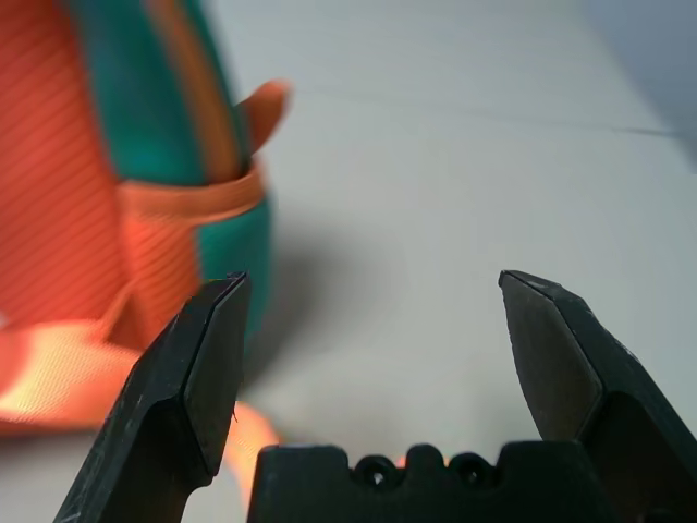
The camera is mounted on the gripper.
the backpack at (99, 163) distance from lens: 13.9cm
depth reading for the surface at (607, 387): 7.4cm
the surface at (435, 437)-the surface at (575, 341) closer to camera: the surface at (575, 341)
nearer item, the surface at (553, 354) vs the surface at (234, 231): the surface at (553, 354)
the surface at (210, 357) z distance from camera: 8.9cm
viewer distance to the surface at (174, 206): 13.9cm
